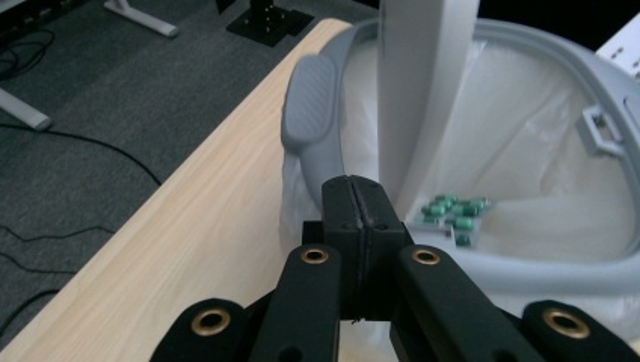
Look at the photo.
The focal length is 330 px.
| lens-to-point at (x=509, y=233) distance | 24.0 centimetres |
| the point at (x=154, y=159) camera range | 127.2 centimetres |
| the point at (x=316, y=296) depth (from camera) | 6.1 centimetres |
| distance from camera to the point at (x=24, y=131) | 133.3 centimetres |
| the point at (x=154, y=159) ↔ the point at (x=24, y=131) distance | 58.1 centimetres |
